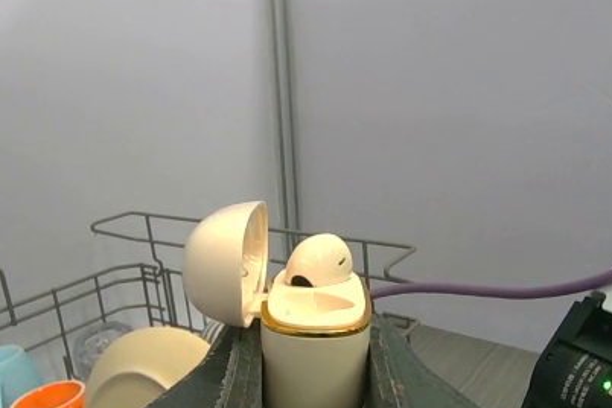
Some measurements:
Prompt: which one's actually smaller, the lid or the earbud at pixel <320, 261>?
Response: earbud

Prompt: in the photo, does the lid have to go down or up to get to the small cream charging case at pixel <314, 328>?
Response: down

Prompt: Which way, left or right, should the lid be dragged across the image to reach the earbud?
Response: right

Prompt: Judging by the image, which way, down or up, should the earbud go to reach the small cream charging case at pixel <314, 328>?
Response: down

